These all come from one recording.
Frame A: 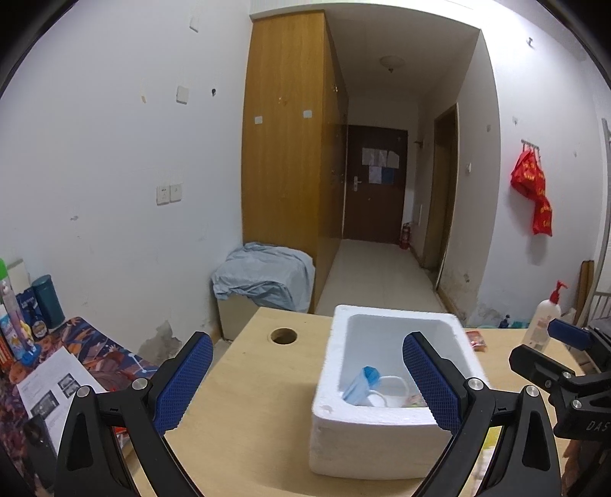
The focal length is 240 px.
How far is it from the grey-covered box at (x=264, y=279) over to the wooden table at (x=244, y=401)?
Approximately 1.03 m.

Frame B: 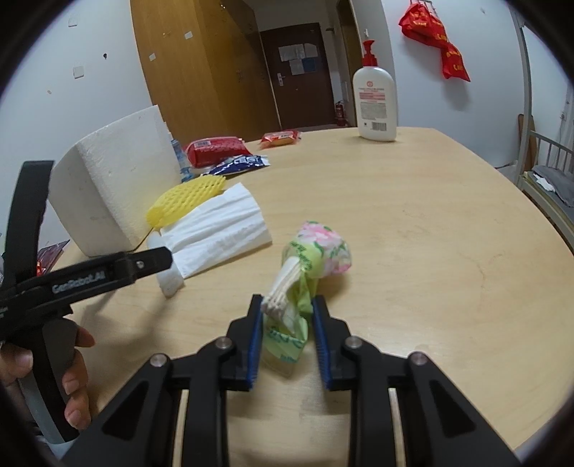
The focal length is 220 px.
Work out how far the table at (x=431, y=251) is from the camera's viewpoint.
Estimated at 0.15 m.

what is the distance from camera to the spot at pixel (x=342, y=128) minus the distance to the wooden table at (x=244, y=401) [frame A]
Estimated 2.40 m.

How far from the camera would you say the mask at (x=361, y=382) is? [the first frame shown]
0.26 m from the camera.

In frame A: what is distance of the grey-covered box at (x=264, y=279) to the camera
It's roughly 1.35 m from the lens.

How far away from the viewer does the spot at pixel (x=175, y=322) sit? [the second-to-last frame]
It's about 1.10 m away.

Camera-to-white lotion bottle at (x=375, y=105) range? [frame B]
Depth: 0.31 m.

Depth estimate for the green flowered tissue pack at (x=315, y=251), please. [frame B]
The camera is 0.11 m from the green flowered tissue pack at (x=315, y=251).

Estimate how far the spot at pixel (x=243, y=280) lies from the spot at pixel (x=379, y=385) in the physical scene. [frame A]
I get 1.19 m.

